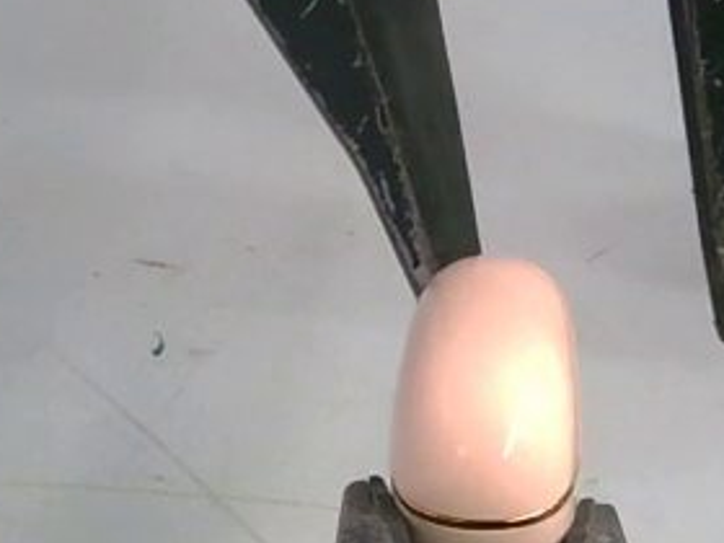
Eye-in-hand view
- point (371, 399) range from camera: 43.7 cm
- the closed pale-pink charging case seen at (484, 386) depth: 12.5 cm
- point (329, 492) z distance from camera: 40.9 cm
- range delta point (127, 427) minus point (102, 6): -19.6 cm
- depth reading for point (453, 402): 12.4 cm
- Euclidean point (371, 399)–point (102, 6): 30.5 cm
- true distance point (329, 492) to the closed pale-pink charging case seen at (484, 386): 29.4 cm
